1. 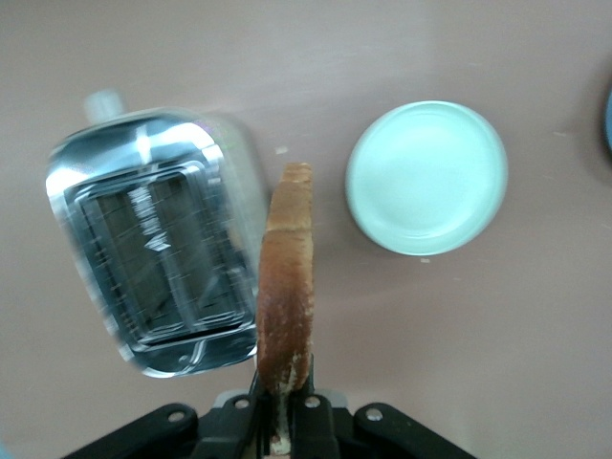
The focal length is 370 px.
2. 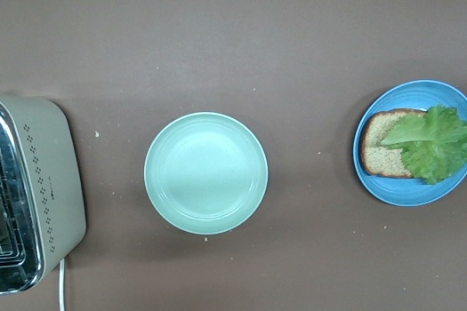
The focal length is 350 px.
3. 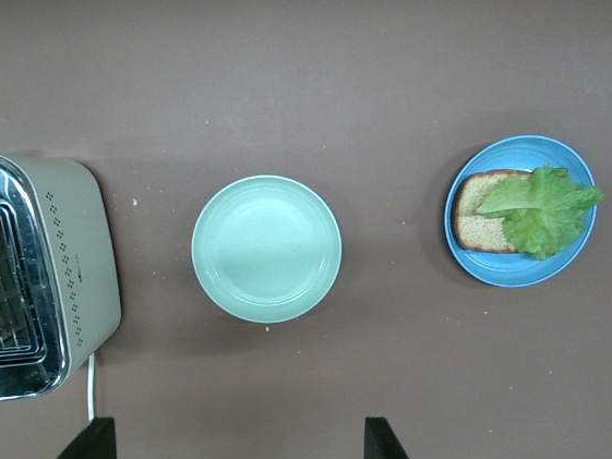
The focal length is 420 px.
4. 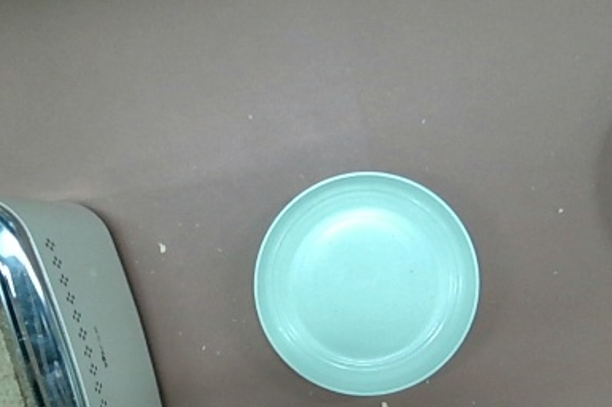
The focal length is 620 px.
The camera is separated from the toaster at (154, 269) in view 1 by 34.0 centimetres.
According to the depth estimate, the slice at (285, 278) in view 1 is 11.2 centimetres from the camera.
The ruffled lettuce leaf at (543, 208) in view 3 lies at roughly 54.1 centimetres from the camera.
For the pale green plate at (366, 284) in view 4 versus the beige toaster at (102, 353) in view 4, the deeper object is the pale green plate.
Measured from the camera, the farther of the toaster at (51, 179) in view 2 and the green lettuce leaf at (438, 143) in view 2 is the green lettuce leaf.
